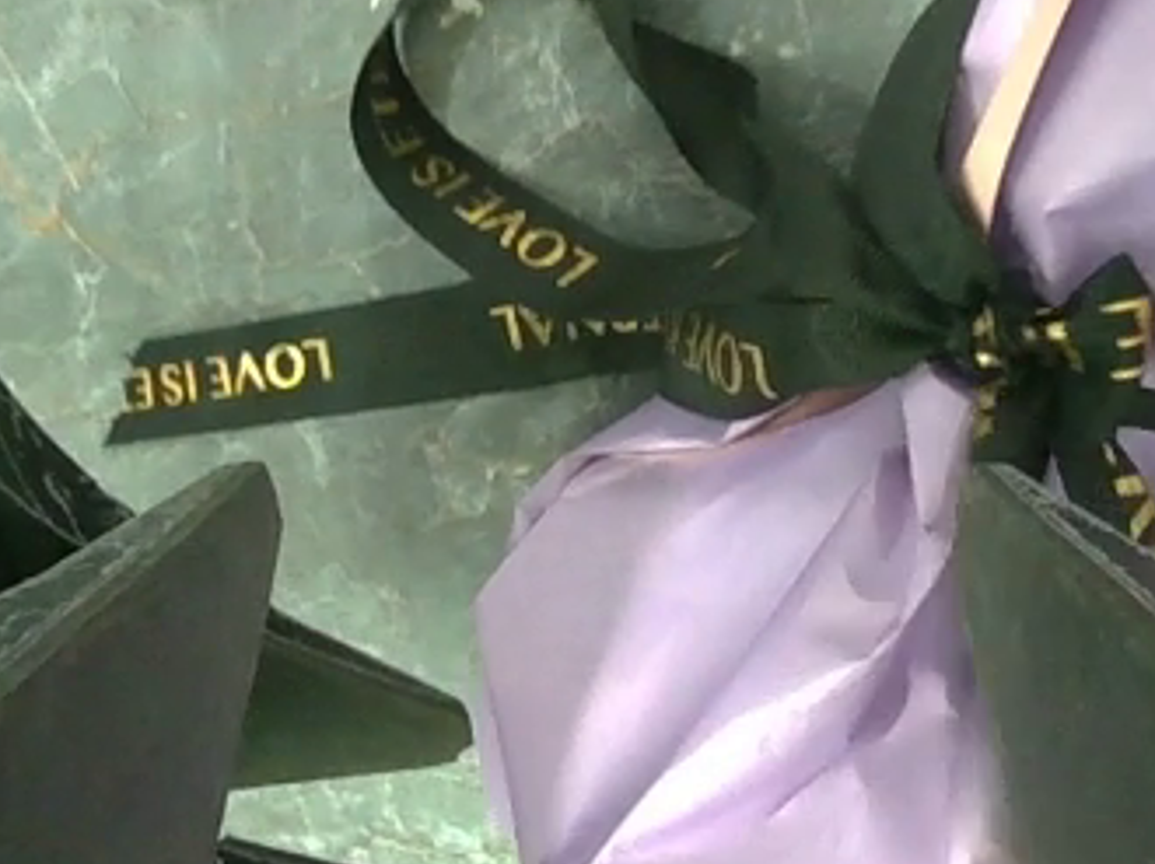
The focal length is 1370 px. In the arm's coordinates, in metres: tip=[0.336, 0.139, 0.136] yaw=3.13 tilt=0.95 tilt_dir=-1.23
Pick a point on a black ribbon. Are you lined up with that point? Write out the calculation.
Black ribbon: pixel (859, 274)
Going straight down, the gripper lands at: (818, 444)
Offset right in the image ≈ 0.015 m
Offset up in the image ≈ 0.025 m
Image right, in the arm's axes = (cos(yaw), sin(yaw)) = (cos(3.13), sin(3.13)) = (-1.000, 0.012)
Image up, in the arm's axes = (-sin(yaw), cos(yaw)) = (-0.012, -1.000)
Move = offset right × image right + offset up × image up = 0.015 × (-1.000, 0.012) + 0.025 × (-0.012, -1.000) = (-0.015, -0.025) m
New position = tip + move = (0.336, 0.139) + (-0.015, -0.025) = (0.321, 0.114) m
Length of the move = √((-0.015)² + (-0.025)²) = 0.029 m
Lined up (within 0.02 m)? 0.029 ≥ 0.02, so no
